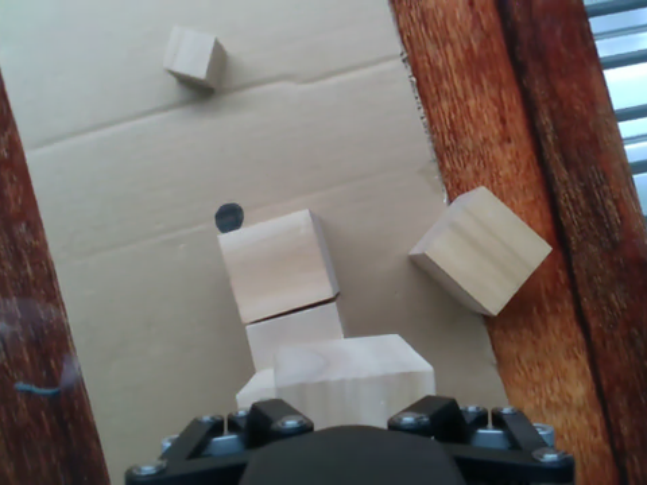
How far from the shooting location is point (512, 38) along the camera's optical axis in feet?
1.437

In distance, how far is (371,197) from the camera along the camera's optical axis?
1.444ft

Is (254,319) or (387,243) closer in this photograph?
(254,319)

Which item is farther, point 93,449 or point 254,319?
point 93,449

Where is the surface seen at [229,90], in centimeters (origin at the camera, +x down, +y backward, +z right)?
(-11.0, -44.8, -6.8)

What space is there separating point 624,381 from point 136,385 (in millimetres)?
354

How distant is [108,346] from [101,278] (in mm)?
50

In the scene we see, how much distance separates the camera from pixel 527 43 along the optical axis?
1.434 feet

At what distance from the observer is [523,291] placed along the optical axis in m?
0.436

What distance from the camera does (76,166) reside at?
46.0 centimetres

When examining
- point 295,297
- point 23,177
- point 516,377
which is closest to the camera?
point 295,297

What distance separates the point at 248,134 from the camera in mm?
447

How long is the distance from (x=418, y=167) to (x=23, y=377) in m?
0.330

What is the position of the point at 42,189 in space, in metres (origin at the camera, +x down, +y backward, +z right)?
(-0.039, -0.462, -0.206)

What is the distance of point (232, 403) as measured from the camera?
0.447 metres

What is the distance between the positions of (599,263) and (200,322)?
293 millimetres

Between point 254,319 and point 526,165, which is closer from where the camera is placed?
point 254,319

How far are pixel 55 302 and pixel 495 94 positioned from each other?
0.357 m

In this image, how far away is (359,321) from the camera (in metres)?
0.440

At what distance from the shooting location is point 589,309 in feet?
1.419

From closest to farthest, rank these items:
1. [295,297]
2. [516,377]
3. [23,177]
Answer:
[295,297]
[516,377]
[23,177]

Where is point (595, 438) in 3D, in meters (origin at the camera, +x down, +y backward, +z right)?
(0.141, -0.432, 0.196)

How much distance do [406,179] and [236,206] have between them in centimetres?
12.5
